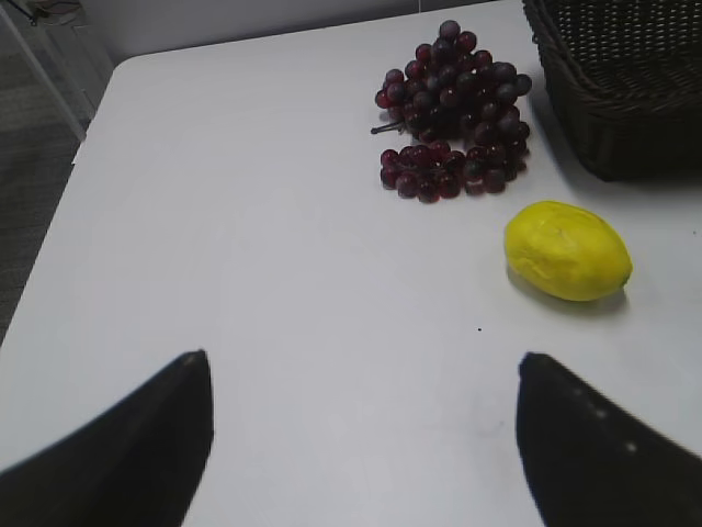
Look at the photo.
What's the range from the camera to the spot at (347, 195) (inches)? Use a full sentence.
The spot at (347, 195) has a depth from the camera of 18.3 inches.
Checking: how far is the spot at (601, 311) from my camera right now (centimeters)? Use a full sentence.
The z-distance from the camera to the spot at (601, 311) is 36.8 centimeters.
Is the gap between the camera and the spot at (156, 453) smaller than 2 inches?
No.
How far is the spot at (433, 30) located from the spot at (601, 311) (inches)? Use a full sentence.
The distance of the spot at (433, 30) from the spot at (601, 311) is about 16.0 inches.
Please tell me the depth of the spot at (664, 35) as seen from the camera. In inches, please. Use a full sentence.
The spot at (664, 35) lies at roughly 20.0 inches from the camera.
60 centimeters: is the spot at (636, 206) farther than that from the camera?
No.
